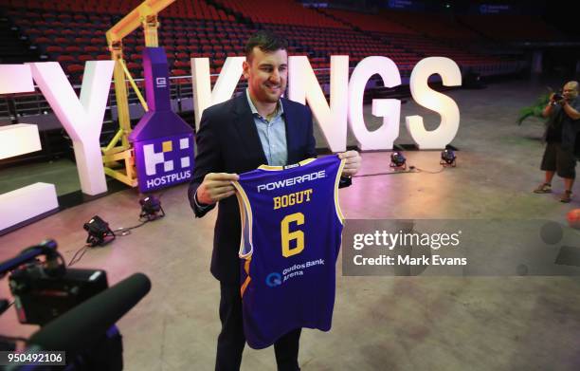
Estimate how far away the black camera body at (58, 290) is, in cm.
89.8
